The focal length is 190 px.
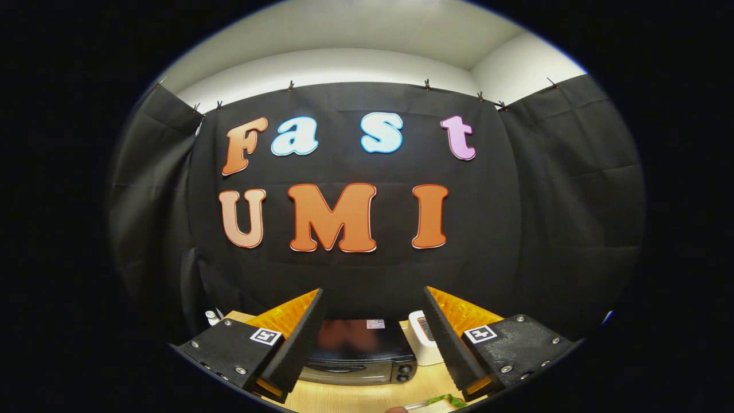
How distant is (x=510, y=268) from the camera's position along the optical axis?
0.747 metres

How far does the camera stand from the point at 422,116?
0.783 metres

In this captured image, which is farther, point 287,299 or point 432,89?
point 432,89

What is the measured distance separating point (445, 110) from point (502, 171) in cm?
47.1

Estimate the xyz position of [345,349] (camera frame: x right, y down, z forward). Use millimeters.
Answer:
(-59, 335, 302)

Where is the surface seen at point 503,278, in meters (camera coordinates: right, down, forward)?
(0.678, 0.382, 0.742)

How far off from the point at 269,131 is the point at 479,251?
1.193 m

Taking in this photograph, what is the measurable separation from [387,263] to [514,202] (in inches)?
29.11

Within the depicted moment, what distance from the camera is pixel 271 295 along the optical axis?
68.8cm

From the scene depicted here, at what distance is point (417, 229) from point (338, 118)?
667 millimetres

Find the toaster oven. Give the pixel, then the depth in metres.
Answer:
(361, 353), 0.289 metres

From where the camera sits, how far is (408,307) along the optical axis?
70.8 centimetres

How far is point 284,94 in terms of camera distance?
754 mm

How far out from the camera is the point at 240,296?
2.267 ft

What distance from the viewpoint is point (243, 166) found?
71.2cm

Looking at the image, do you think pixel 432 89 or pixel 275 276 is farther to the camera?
pixel 432 89

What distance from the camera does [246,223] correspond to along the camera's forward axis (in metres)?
0.699

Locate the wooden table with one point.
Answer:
(355,396)
